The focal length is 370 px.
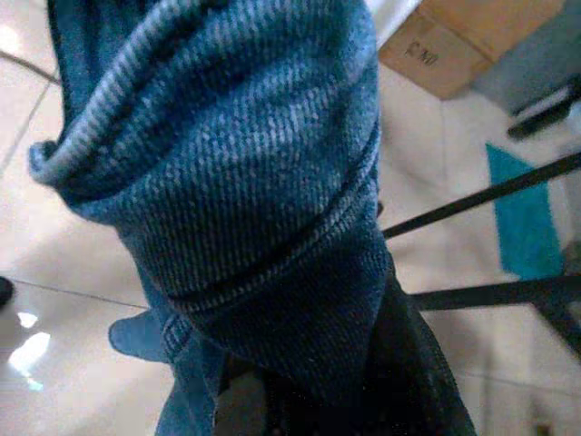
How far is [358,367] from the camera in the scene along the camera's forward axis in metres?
0.057

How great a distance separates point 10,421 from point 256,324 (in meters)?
0.709

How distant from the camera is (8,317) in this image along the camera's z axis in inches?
23.16

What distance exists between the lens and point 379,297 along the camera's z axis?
0.060 meters

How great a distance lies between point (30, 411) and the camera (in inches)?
22.14

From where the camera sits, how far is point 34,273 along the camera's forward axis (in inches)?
24.44

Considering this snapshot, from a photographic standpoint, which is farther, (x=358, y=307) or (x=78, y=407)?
(x=78, y=407)

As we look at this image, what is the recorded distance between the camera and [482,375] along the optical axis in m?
0.895

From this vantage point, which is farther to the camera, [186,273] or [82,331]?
[82,331]

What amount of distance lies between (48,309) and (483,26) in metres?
1.150

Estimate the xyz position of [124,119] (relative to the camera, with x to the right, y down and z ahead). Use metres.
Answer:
(-0.024, -0.014, 0.053)

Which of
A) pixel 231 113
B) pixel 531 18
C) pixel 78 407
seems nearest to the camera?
pixel 231 113

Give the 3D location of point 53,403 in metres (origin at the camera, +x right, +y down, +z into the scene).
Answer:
(-0.376, 0.300, 0.575)

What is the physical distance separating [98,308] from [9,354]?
0.136 m

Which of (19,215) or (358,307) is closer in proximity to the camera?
(358,307)

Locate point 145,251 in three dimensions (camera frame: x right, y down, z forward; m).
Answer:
(-0.024, 0.006, 0.061)

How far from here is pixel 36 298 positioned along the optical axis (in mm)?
611

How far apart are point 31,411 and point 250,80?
720 mm

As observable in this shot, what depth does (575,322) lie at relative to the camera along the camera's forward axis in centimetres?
40.5

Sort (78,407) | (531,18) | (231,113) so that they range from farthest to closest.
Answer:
(531,18)
(78,407)
(231,113)

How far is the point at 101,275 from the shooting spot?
661 millimetres

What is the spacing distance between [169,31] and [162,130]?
1.4 centimetres

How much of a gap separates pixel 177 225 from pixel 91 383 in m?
0.689
